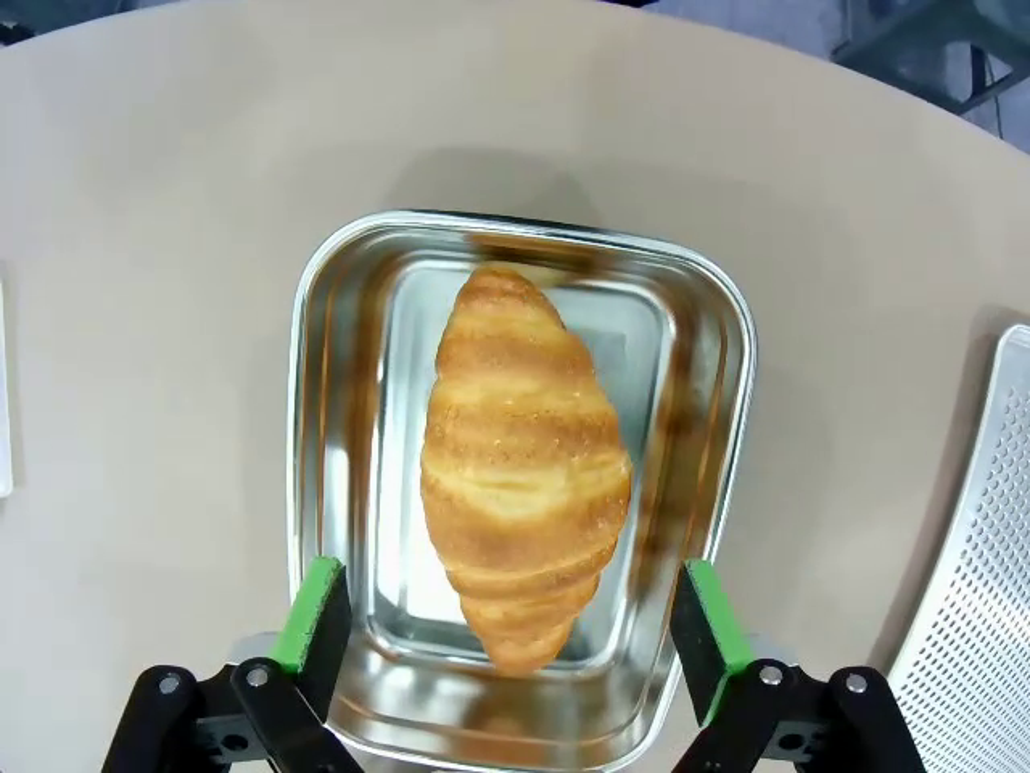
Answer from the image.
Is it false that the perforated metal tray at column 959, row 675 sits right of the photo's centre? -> no
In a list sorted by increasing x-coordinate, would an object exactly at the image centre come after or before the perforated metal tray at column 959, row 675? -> before
